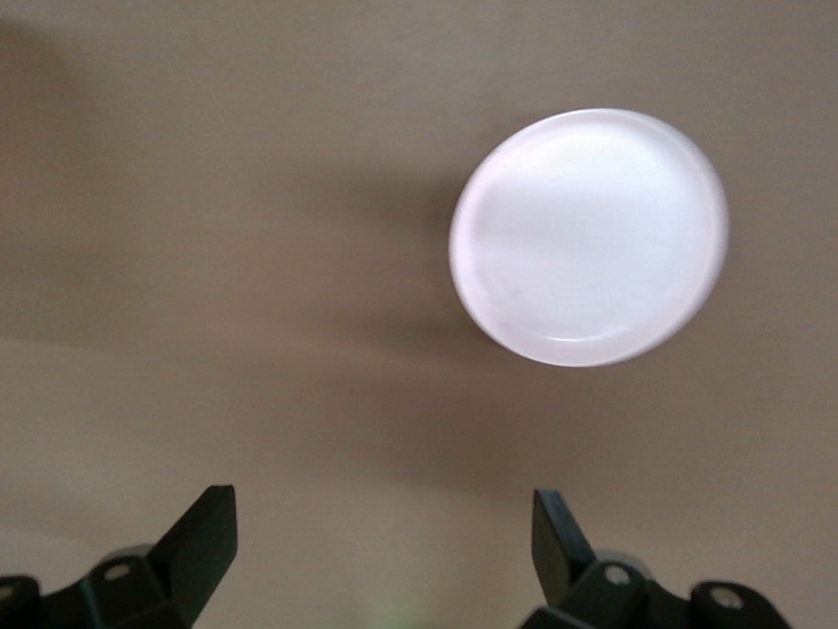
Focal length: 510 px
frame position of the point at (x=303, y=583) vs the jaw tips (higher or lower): lower
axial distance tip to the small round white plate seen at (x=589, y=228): 9 inches
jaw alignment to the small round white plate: 5 inches right / 4 inches up
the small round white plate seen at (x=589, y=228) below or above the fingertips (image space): above
